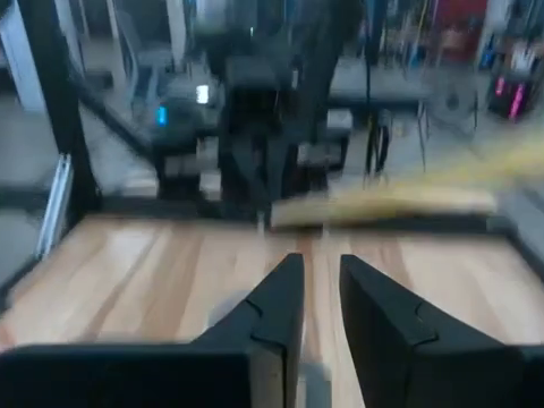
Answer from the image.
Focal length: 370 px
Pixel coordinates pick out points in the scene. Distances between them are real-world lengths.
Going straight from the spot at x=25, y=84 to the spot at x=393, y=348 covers 482.1 cm.
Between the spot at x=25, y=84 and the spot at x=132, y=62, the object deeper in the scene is the spot at x=25, y=84.
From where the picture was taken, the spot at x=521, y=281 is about 51.6 cm away.
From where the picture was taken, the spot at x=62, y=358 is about 3.5 cm away.
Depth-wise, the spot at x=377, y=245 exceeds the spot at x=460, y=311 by 13.3 cm.
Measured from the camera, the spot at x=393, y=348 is 6.5 cm away.
